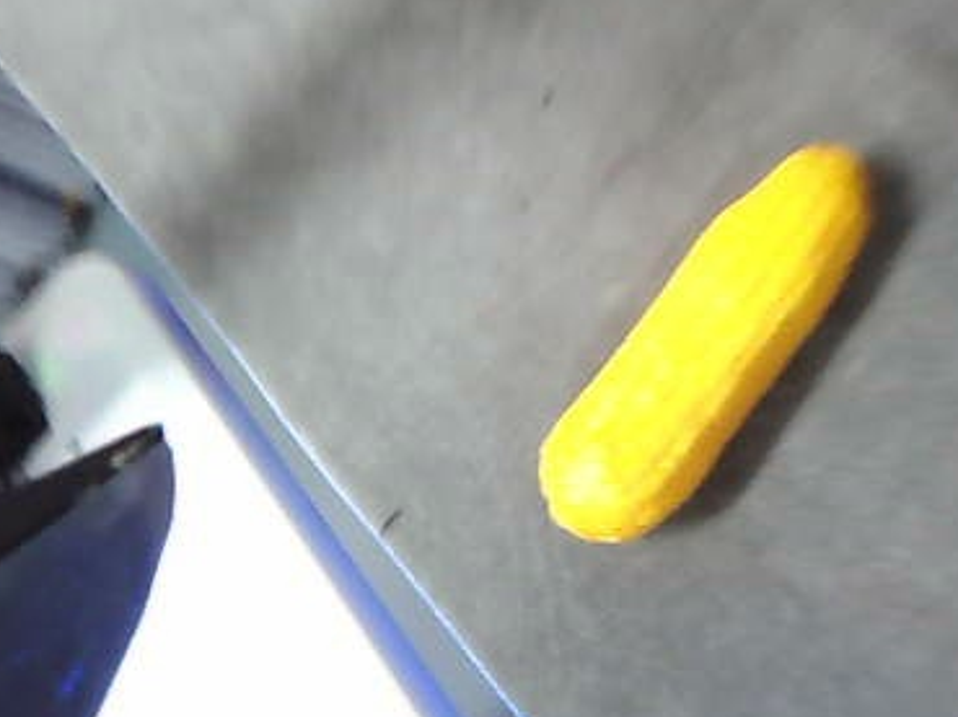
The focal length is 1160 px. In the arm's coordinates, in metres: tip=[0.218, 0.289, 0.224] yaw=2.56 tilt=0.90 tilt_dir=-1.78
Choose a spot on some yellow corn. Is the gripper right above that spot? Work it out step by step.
Yellow corn: pixel (640, 436)
Spot straight below the gripper: (931, 649)
Error right in the picture ≈ -0.066 m
Error up in the picture ≈ 0.055 m
Picture right, in the arm's axes = (cos(yaw), sin(yaw)) = (cos(2.56), sin(2.56)) = (-0.836, 0.549)
Picture up, in the arm's axes = (-sin(yaw), cos(yaw)) = (-0.549, -0.836)
Move = error right × picture right + error up × picture up = -0.066 × (-0.836, 0.549) + 0.055 × (-0.549, -0.836) = (0.025, -0.082) m
Goal = tip + move = (0.218, 0.289) + (0.025, -0.082) = (0.243, 0.207) m
Distance to move = √(0.025² + (-0.082)²) = 0.086 m
Lined up (within 0.02 m)? 0.086 ≥ 0.02, so no
